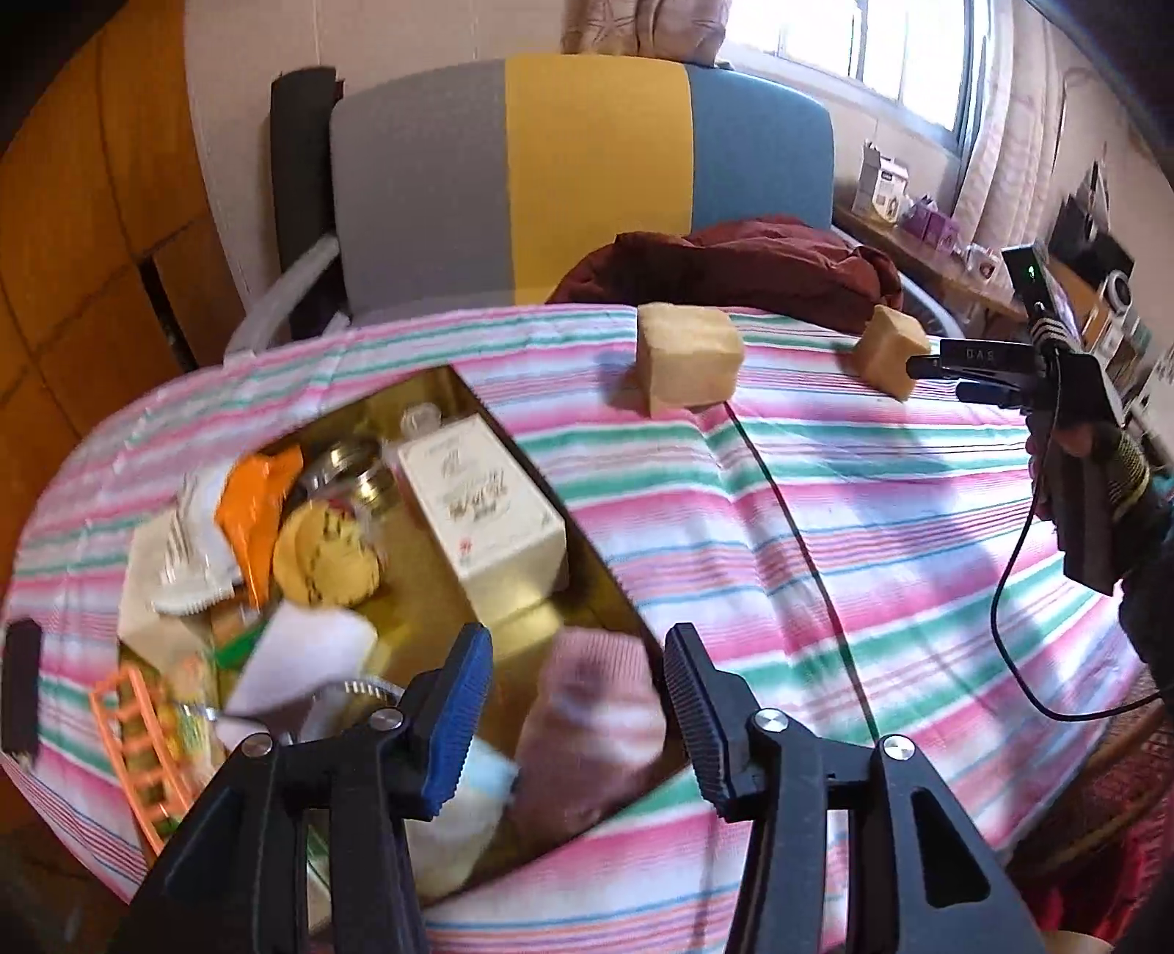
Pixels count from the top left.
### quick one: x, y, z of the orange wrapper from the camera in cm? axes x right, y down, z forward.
(-17.0, -0.3, 19.8)

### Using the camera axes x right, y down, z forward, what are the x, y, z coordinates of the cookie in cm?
(-11.6, 2.1, 18.8)

